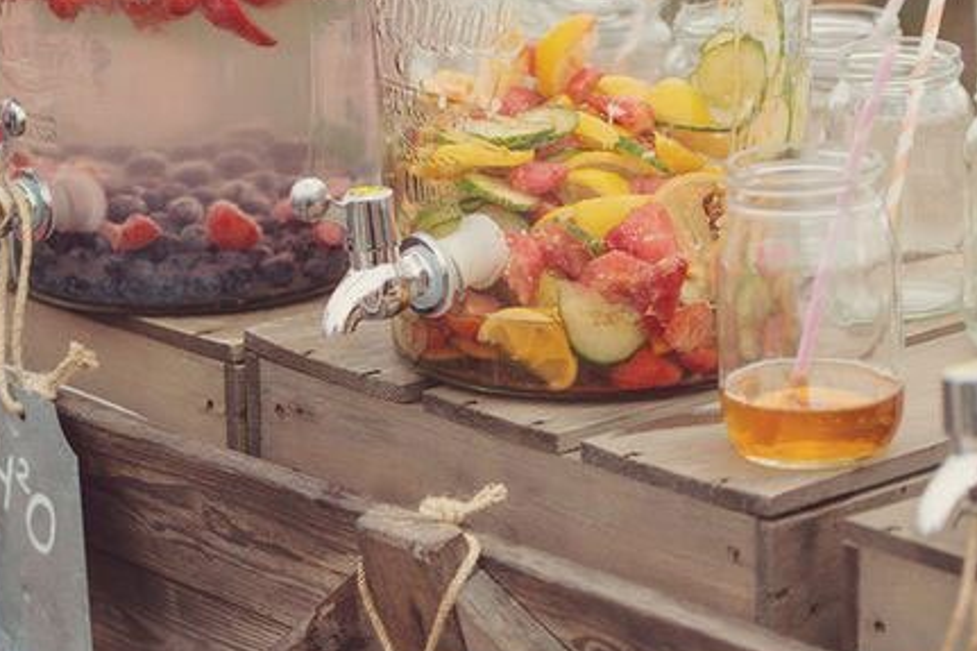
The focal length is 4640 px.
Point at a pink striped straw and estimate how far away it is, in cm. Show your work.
Pixel: (839, 212)
Opposite edges: (794, 379), (894, 39)
Span in the image = √((894 − 794)² + (379 − 39)²) = 354 px
Real span ≈ 14.1 cm
Depth = focal length × real span ÷ span in the image = 4640 × 14.1 ÷ 354 = 184.8 cm
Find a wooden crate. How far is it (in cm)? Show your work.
Pixel: (595, 468)
Opposite edges: (255, 400), (914, 488)
Span in the image = √((914 − 255)² + (488 − 400)²) = 665 px
Real span ≈ 27.6 cm
Depth = focal length × real span ÷ span in the image = 4640 × 27.6 ÷ 665 = 192.6 cm
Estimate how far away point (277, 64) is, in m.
2.11
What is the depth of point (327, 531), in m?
1.95
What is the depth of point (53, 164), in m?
2.13
